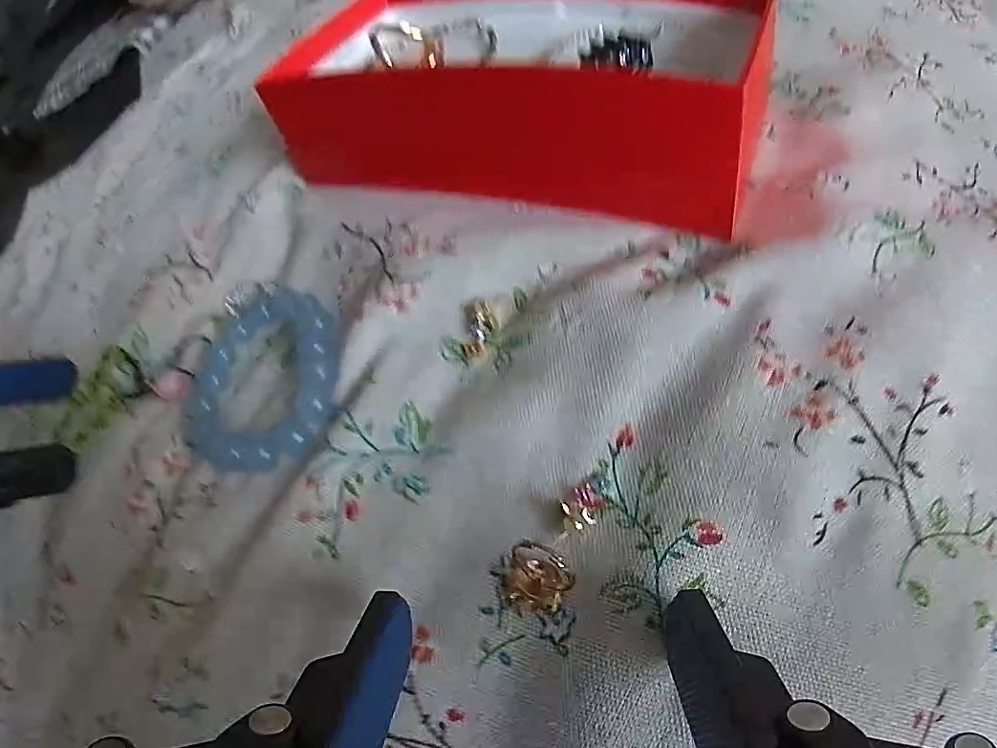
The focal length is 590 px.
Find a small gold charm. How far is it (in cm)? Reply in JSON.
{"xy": [536, 583], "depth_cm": 13.5}
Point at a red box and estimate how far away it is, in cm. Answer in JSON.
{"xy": [658, 147], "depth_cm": 14.8}
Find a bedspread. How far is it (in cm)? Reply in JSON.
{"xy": [982, 453], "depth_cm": 12.2}
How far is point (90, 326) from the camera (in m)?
0.212
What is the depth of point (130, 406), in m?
0.185
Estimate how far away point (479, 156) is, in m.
0.175
